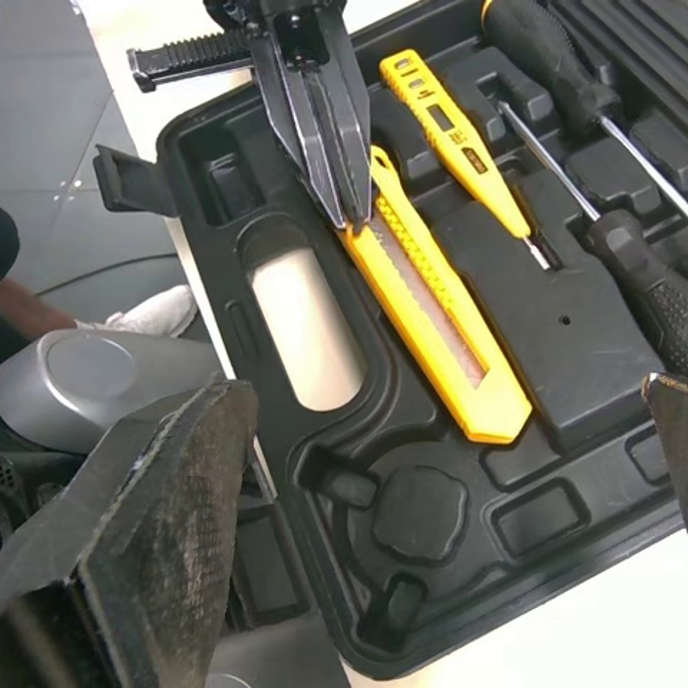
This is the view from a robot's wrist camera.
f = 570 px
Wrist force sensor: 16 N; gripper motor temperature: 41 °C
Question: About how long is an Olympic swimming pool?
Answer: 50 metres

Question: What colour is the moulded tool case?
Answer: The moulded tool case is black.

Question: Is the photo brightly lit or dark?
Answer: Brightly lit

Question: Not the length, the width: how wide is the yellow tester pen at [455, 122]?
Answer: 0.6 in

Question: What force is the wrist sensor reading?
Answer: 16 N

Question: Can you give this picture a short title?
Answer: Hand tools in a moulded case

